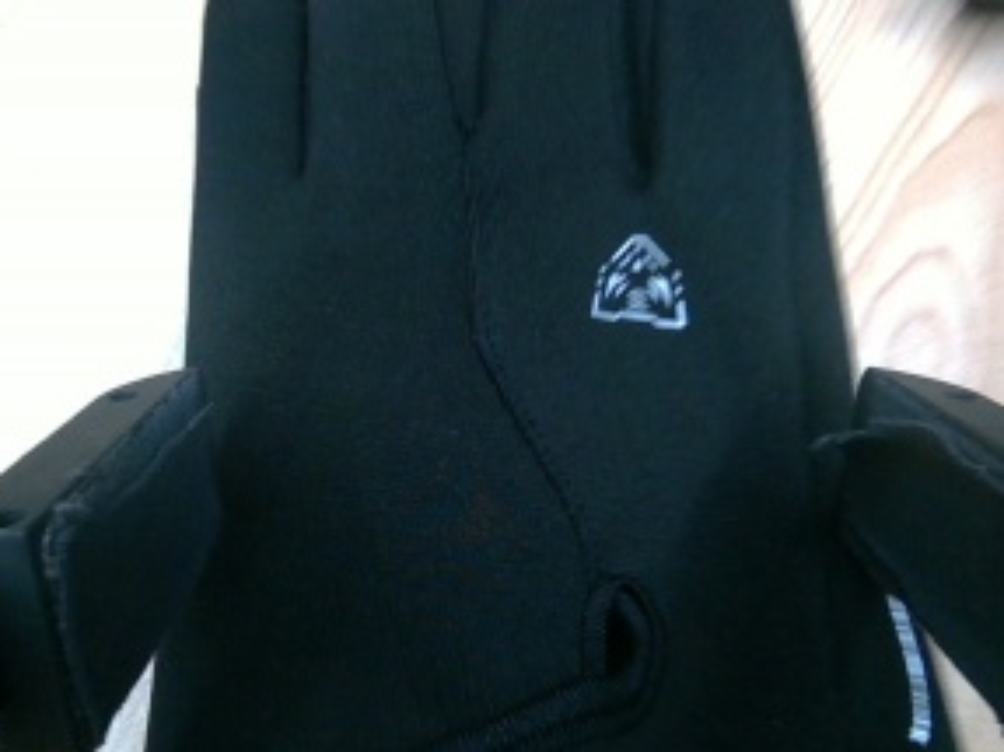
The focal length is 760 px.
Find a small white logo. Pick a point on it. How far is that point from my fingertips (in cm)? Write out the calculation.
Where the fingertips would meet: at (540, 433), depth: about 11.2 cm
Small white logo: at (638, 285), depth: about 11.5 cm
Ahead = object depth - fingertip depth = 11.5 - 11.2 = 0.3 cm
Right of the fingertips: about 1.5 cm
Down from the fingertips: about -2.2 cm
Straight-line distance = sqrt(ahead^2 + right^2 + down^2) = sqrt(0.3^2 + 1.5^2 + (-2.2)^2) = 2.7 cm
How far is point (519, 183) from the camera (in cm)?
12.1
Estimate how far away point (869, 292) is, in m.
0.14
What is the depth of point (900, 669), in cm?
10.1
